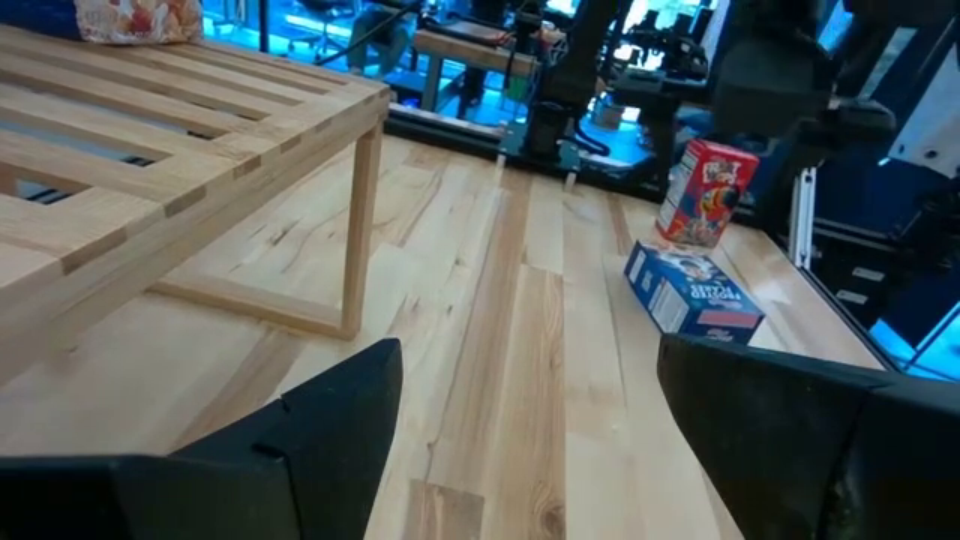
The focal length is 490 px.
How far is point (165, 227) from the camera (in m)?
0.12
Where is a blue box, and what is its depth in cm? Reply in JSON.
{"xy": [698, 305], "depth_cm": 39.7}
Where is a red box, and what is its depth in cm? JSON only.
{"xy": [714, 171], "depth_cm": 59.4}
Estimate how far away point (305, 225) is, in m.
0.46
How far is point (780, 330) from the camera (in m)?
0.50
